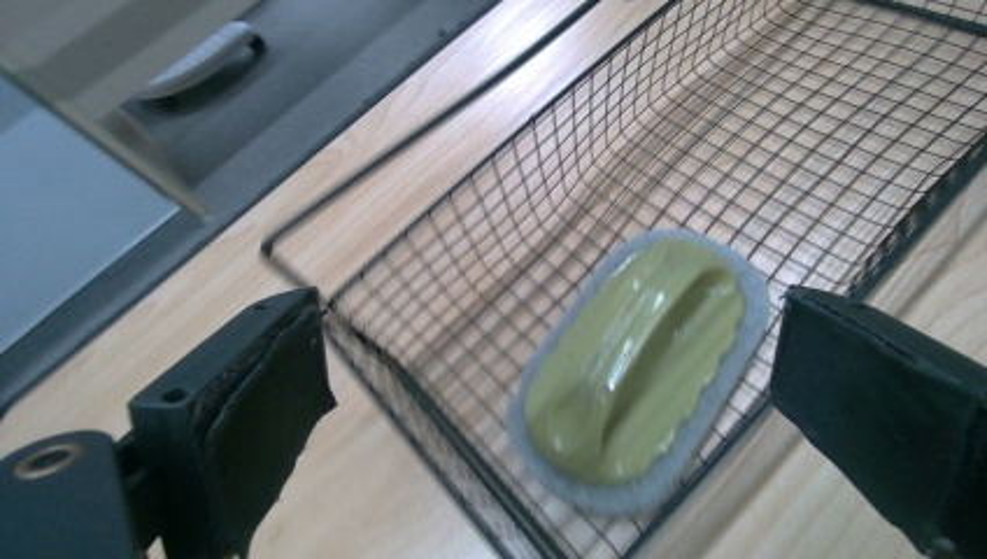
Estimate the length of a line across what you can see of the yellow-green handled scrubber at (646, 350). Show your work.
Real size ~ 13.3 cm
Edge pixels: (560, 495), (712, 241)
Apparent size = sqrt((712 - 560)**2 + (495 - 241)**2) = 296 px
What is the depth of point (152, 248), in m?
1.25
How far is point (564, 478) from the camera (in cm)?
20.1
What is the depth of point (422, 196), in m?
0.33
